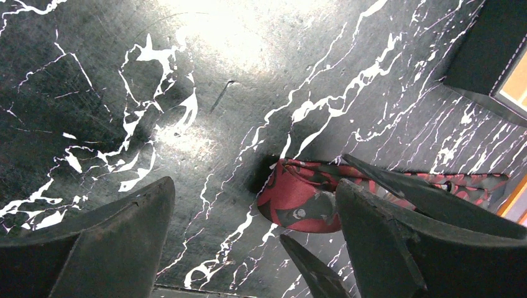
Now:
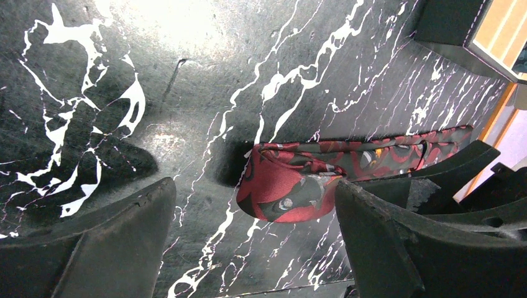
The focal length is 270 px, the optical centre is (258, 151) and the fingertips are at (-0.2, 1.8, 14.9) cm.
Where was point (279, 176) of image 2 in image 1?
[296, 188]
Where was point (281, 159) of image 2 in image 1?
[301, 174]
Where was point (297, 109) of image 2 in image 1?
[322, 133]
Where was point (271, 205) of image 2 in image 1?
[286, 213]
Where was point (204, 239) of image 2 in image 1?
[223, 235]
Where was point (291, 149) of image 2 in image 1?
[312, 168]
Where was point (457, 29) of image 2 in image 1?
[485, 79]
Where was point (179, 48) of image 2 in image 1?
[230, 72]
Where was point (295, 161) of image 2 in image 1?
[313, 178]
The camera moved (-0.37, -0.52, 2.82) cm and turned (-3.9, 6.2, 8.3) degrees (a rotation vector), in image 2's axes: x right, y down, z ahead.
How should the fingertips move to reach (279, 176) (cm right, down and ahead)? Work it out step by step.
Same point in image 1: (296, 188)
Lens distortion: small, but the point shifts too little to triangulate reliably
Depth ≈ 16.6 cm
Right of the camera = (x - centre x) × depth / focal length = (279 - 258) × 16.6 / 270 = 1.3 cm
Down from the camera = (y - centre y) × depth / focal length = (176 - 151) × 16.6 / 270 = 1.5 cm
Offset = (right, down, depth) - fingertips = (1.3, 1.5, 16.6) - (-0.2, 1.8, 14.9) = (1.5, -0.3, 1.7) cm
Is that point where the fingertips would close? maybe
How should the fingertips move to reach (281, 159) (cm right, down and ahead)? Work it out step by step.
Same point in image 1: (301, 174)
Lens distortion: small
With the camera's turn undone = (301, 174) rotated by (3.9, -6.2, -8.3) degrees = (273, 151)
Parallax in x = 273 - 281 = -8 px, too small to triangulate
Depth ≈ 19.0 cm
Right of the camera = (x - centre x) × depth / focal length = (281 - 258) × 19.0 / 270 = 1.6 cm
Down from the camera = (y - centre y) × depth / focal length = (159 - 151) × 19.0 / 270 = 0.6 cm
Offset = (right, down, depth) - fingertips = (1.6, 0.6, 19.0) - (-0.2, 1.8, 14.9) = (1.8, -1.2, 4.1) cm
Is that point where the fingertips would close? no
